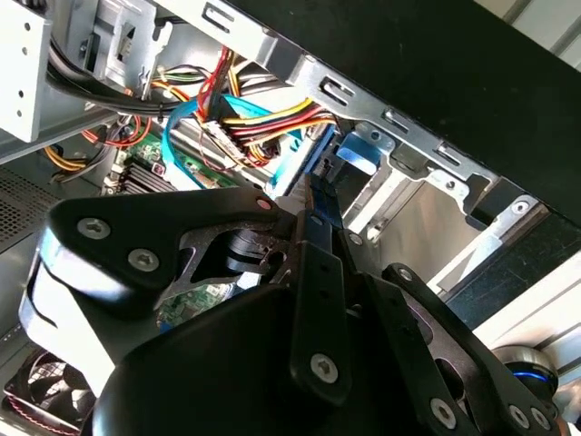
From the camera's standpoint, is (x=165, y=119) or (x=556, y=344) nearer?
(x=165, y=119)

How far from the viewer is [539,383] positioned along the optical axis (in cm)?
34.2

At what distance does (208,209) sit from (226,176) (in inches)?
9.24

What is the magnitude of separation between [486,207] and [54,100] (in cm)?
24.5

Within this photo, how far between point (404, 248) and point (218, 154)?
0.179 m

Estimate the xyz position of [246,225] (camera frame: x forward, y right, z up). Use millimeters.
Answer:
(108, -13, -3)

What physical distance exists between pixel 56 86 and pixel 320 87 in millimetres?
162

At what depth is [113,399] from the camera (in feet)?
0.174

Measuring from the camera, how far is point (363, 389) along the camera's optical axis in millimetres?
73

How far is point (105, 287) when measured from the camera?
6.9 centimetres

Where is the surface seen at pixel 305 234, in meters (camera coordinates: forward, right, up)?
(0.113, 0.005, -0.006)

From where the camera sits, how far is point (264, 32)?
0.388 feet

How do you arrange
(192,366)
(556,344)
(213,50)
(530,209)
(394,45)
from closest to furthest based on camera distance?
(192,366), (394,45), (530,209), (213,50), (556,344)

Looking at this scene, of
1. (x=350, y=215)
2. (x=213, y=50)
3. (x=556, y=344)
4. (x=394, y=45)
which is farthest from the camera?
(x=556, y=344)

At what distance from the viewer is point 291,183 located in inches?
6.61

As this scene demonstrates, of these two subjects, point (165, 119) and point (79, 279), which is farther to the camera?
point (165, 119)

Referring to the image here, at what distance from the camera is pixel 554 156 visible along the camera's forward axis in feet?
0.371

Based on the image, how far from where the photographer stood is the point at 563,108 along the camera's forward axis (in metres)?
0.107

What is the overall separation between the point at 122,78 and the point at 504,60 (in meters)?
0.240

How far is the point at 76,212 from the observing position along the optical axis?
76 millimetres

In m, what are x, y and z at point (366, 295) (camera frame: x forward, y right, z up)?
(0.096, 0.021, -0.021)

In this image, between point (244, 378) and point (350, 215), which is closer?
point (244, 378)

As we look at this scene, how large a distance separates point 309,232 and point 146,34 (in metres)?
0.199
